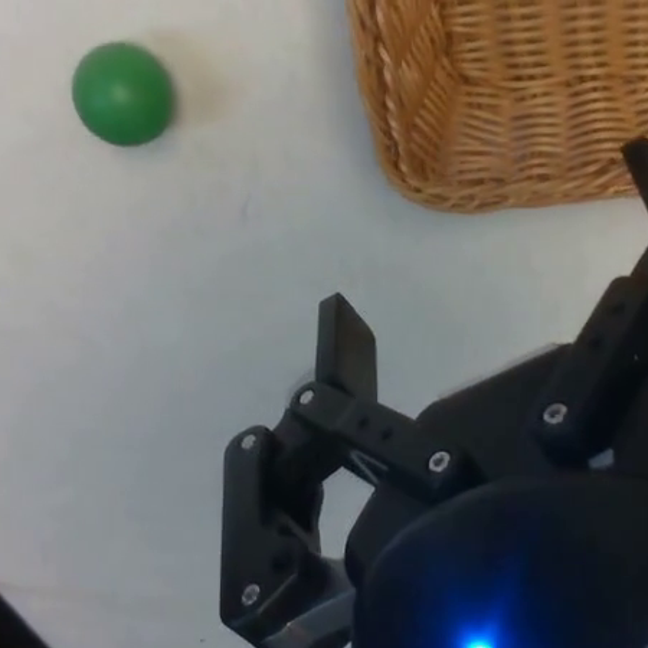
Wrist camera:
Q1. 2.8 cm of clearance, enough for the green ball?
a) Yes
b) No
A1. b

Q2. For this image, determine the depth of the green ball.
a) 20.6 cm
b) 11.3 cm
c) 37.5 cm
A2. c

